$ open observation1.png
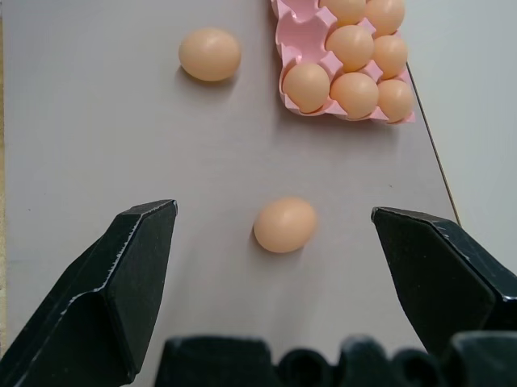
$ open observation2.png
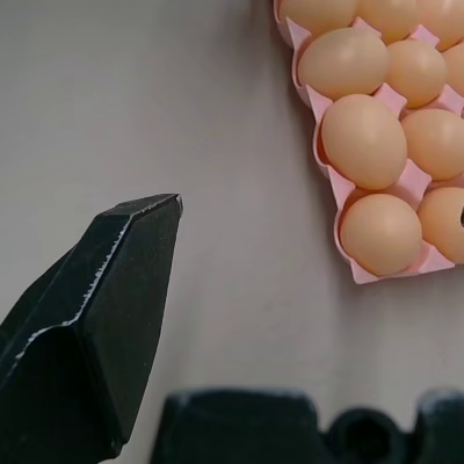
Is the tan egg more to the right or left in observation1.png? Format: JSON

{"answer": "right"}

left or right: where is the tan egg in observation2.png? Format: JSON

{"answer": "right"}

